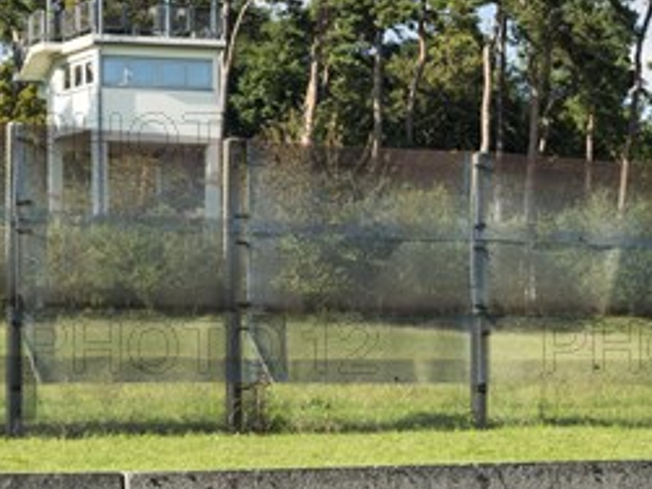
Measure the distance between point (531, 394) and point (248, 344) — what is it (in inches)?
128

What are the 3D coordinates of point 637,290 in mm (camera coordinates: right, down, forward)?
(3416, 497, 22769)

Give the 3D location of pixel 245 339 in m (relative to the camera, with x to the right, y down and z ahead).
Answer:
(-0.80, 0.95, 20.65)

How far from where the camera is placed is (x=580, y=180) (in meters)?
22.7

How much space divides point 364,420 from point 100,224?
3335mm

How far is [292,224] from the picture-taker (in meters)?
21.1

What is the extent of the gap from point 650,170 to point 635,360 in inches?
81.8

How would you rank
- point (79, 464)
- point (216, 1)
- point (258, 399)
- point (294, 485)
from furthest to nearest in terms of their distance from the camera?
point (216, 1), point (258, 399), point (79, 464), point (294, 485)

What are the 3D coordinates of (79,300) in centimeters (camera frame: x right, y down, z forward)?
(-240, 54, 2005)

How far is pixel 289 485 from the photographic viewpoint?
379 inches

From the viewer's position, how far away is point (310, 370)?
68.6ft

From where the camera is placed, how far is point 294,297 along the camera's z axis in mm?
20963

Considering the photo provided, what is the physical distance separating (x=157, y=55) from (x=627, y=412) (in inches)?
2029

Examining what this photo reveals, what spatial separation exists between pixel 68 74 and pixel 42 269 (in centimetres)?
5677

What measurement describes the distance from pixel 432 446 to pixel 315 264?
2.71 meters

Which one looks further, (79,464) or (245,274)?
(245,274)

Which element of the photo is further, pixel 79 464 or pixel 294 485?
pixel 79 464

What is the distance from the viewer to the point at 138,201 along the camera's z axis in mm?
20474

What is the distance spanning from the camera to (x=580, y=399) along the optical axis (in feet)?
72.8

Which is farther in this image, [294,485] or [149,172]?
[149,172]

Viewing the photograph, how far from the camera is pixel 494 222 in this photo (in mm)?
22000

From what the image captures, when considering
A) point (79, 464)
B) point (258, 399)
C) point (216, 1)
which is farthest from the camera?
point (216, 1)

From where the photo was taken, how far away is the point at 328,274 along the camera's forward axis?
21186 millimetres
